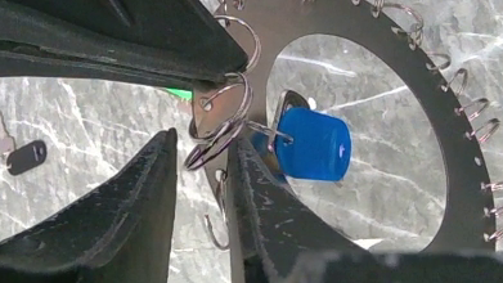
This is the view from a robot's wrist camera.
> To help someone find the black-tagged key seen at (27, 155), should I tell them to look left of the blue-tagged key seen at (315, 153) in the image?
Yes.
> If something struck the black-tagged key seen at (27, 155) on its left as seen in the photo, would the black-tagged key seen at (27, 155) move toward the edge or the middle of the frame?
The middle.
